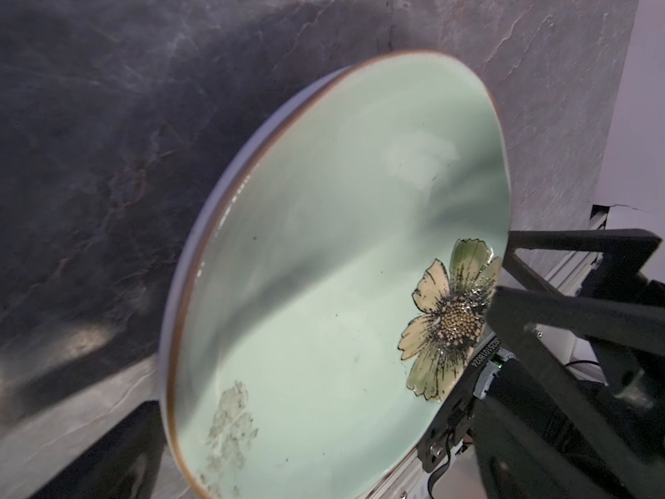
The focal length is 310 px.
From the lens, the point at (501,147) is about 16 cm away.
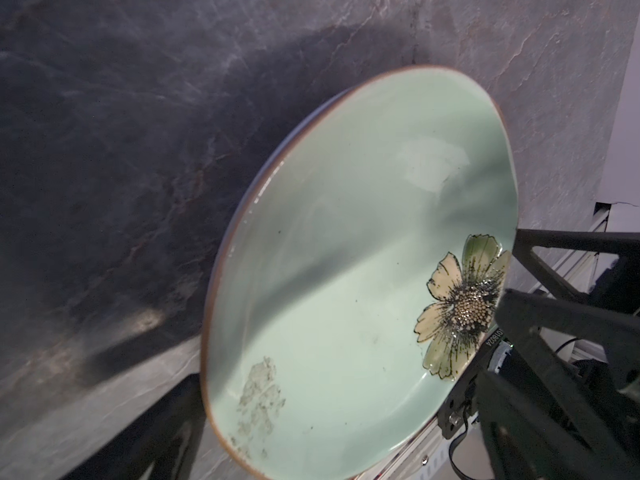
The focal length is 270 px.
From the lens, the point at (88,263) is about 9 cm away.
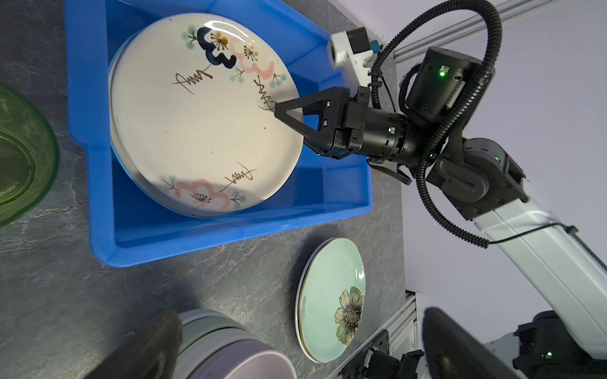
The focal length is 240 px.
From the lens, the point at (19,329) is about 19 cm away.
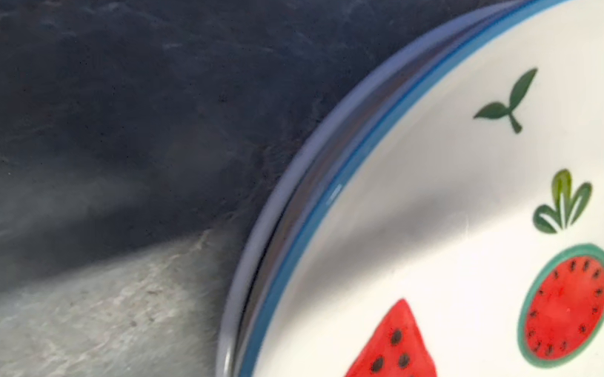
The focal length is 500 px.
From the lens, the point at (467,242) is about 13 cm away.
